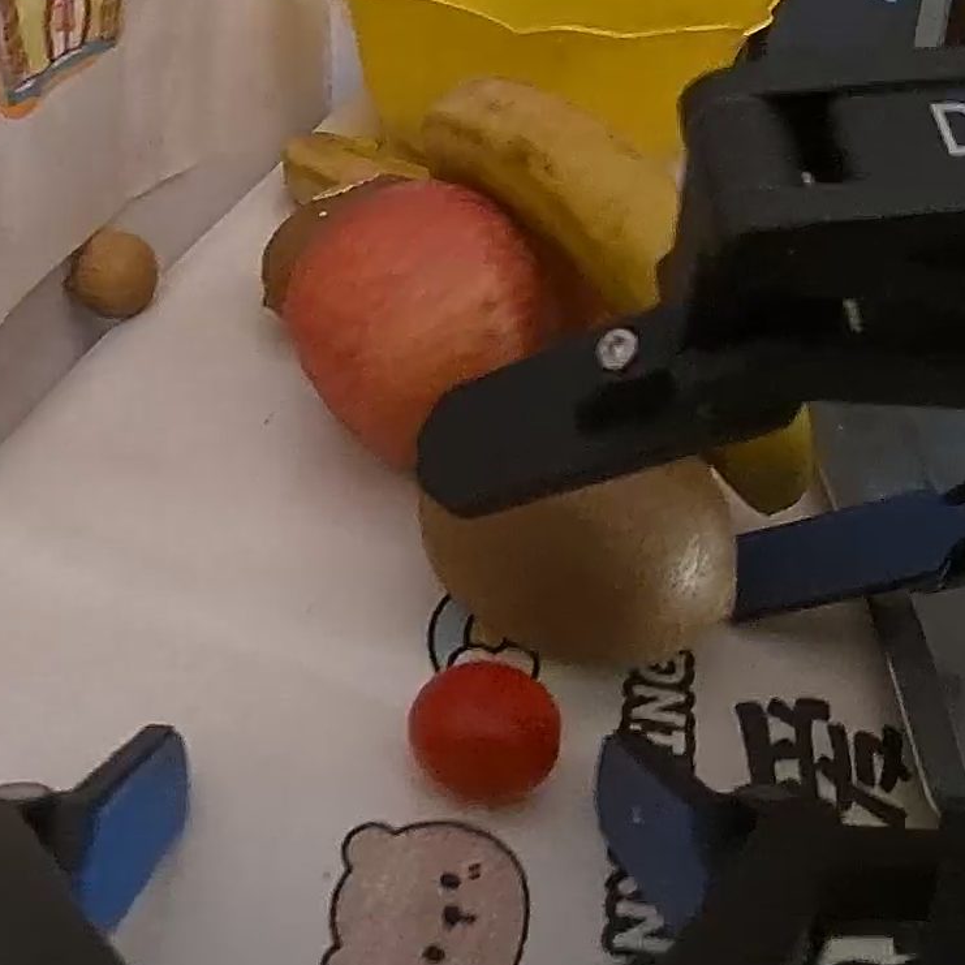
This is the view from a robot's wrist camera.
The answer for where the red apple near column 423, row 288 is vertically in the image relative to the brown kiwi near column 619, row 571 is up.
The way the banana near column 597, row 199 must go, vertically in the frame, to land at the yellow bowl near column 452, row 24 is up.
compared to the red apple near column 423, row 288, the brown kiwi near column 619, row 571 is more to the right in this shot.
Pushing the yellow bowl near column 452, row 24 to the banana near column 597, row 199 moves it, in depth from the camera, closer
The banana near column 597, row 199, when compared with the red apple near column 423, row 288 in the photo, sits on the right.
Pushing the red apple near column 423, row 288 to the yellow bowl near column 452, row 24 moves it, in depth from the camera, farther
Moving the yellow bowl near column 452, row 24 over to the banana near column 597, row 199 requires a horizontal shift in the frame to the right.
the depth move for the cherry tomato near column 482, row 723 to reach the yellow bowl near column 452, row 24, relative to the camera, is farther
